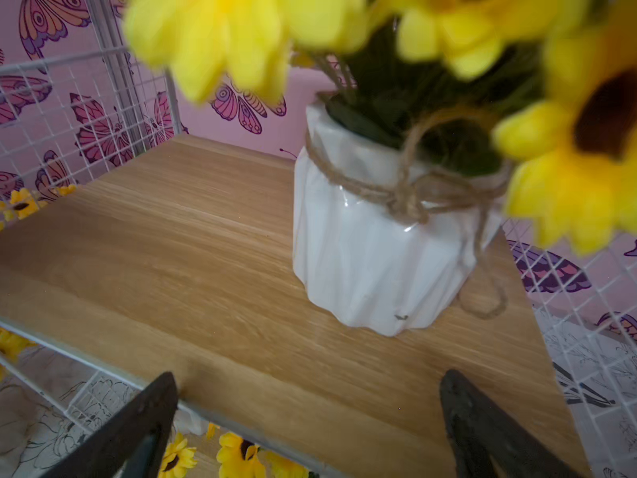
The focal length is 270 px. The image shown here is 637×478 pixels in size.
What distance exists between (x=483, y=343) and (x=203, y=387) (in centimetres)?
12.6

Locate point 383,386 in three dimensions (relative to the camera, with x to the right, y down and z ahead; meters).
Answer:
(0.026, 0.056, 0.111)

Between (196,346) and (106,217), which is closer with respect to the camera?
(196,346)

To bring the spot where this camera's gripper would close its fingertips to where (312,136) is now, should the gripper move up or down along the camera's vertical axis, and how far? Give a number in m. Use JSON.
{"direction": "up", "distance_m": 0.082}

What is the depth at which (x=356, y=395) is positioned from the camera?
0.108m

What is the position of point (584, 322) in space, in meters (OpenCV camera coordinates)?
(0.465, 0.136, 0.491)

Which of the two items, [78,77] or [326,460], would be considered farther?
[78,77]

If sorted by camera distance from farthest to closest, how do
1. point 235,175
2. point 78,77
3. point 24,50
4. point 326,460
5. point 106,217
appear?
point 78,77, point 24,50, point 235,175, point 106,217, point 326,460

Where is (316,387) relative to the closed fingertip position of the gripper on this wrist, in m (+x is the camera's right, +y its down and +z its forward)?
(0.002, 0.006, 0.012)

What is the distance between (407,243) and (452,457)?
0.072 m

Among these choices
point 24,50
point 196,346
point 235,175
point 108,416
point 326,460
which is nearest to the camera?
point 326,460

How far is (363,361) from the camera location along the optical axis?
0.385ft

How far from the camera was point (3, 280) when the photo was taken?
0.123 metres

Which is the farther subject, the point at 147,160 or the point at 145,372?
the point at 147,160

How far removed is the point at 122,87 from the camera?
1.986ft

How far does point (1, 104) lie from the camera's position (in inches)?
17.42

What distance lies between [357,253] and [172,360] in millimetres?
85

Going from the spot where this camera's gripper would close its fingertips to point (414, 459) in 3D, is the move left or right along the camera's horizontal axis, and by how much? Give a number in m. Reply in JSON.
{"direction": "right", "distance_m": 0.036}

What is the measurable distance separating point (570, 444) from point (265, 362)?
120 millimetres

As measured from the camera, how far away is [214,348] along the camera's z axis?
11.3 cm

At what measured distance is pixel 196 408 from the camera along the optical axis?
3.86 inches

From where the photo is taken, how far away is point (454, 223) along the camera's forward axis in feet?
0.307

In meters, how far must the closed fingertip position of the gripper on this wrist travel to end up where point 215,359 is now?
0.042

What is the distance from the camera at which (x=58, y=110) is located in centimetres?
51.8

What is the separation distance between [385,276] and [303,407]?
5.6cm

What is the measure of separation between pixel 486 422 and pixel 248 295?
0.102 m

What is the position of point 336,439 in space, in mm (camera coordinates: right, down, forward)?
(6, 66, 97)
